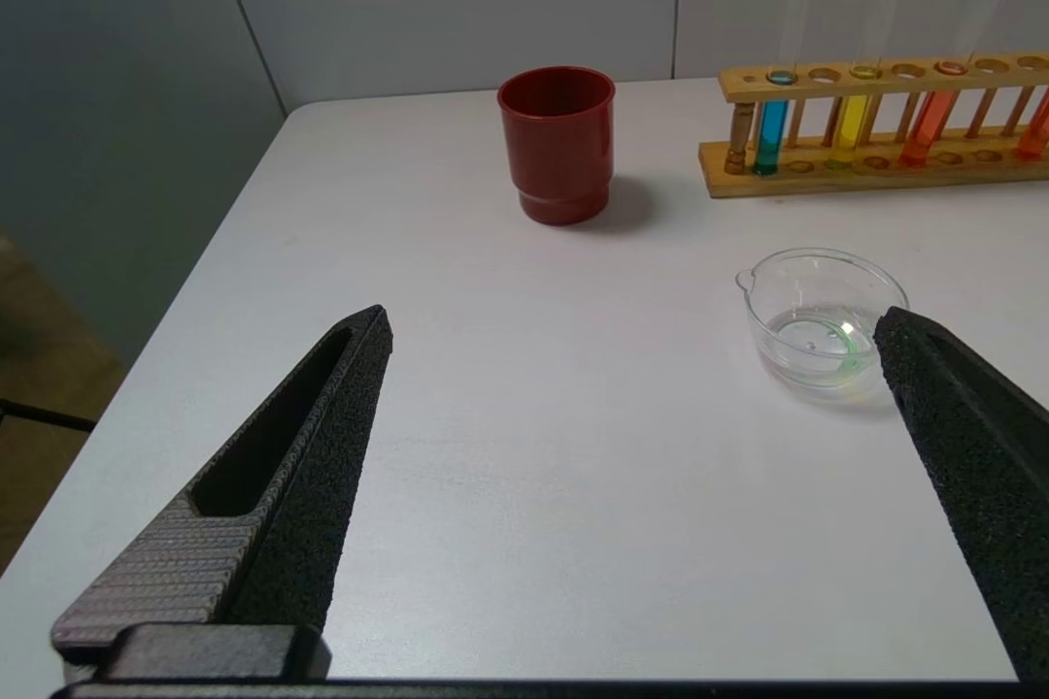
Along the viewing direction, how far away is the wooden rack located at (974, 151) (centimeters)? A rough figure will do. 49cm
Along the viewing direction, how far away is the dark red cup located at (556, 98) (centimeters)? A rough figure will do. 47cm
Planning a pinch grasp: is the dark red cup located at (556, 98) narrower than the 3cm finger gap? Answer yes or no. no
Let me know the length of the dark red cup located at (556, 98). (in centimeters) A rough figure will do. 12cm
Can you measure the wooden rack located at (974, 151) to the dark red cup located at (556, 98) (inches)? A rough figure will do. 13in
